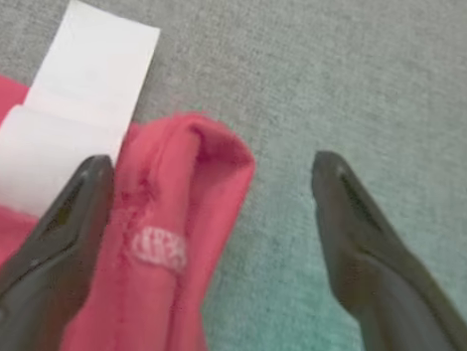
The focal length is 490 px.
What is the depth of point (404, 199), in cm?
13.7
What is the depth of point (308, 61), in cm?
15.0
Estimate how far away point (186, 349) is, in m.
0.094
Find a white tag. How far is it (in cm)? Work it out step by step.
Location: (71, 120)
Opposite edges: (26, 98), (124, 133)
Apparent size = sqrt((124 - 26)**2 + (133 - 98)**2) = 104 px
Physical size ~ 2.5 cm
Distance from the camera = focal length * physical size / apparent size = 490 * 2.5 / 104 = 11.8 cm
